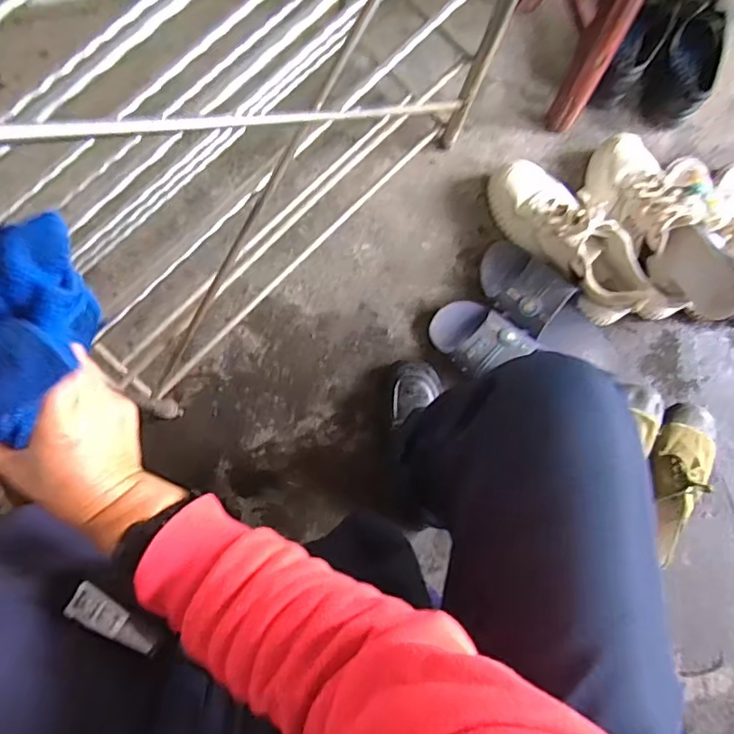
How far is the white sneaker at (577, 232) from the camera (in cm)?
82.4
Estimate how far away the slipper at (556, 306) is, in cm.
83.1
